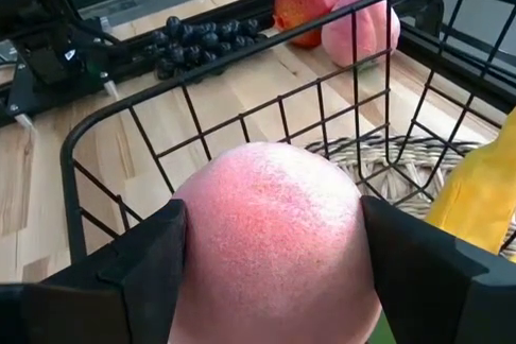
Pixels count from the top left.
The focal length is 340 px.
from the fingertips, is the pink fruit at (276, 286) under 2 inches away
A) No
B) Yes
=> B)
